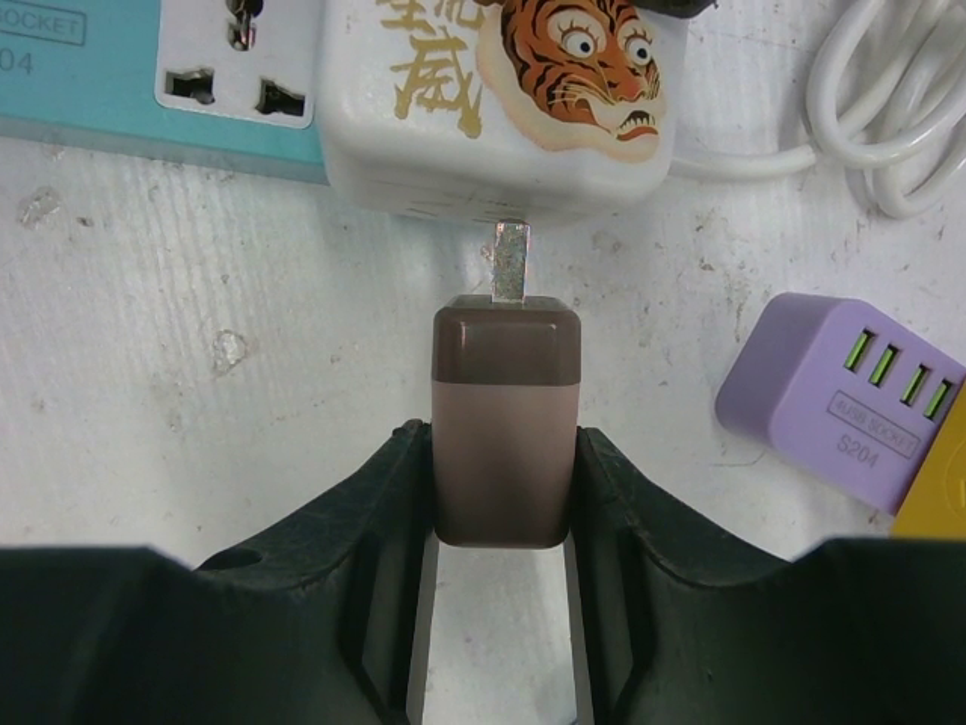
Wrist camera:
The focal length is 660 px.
### If a photographer sorted just the purple power strip located at (841, 388) and the brown plug into near and far layers, would the purple power strip located at (841, 388) go in the background or the foreground?
The background.

### Drawing a vertical divider line midway between the brown plug and the teal power strip located at (32, 71), which side of it is the teal power strip located at (32, 71) on, left or right?
Left.

### If the arm must grab whichever item is horizontally nearer the left edge of the image, which does it take, the purple power strip located at (841, 388) or the brown plug?
The brown plug.

### If the teal power strip located at (32, 71) got shoved toward the purple power strip located at (841, 388), would it move to the right from the camera's view?
Yes.

